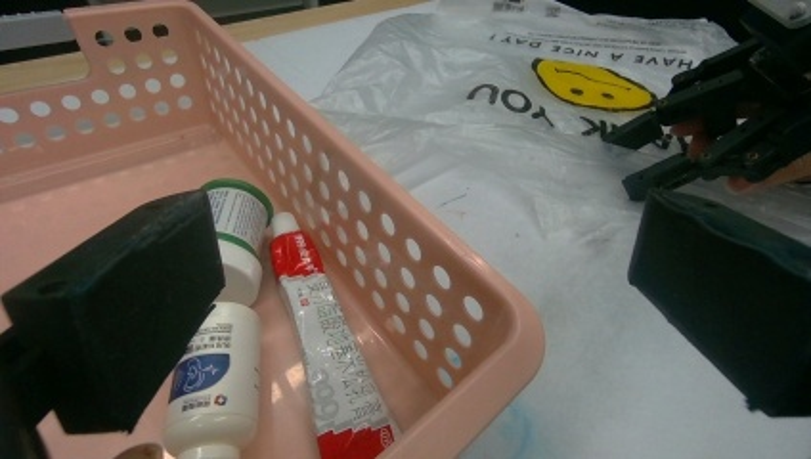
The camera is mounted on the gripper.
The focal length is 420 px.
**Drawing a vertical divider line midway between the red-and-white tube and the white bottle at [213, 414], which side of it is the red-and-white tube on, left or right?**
Right.

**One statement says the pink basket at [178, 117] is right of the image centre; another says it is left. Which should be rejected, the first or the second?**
The first.

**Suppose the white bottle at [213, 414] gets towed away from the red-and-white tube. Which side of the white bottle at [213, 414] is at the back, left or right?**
Right.

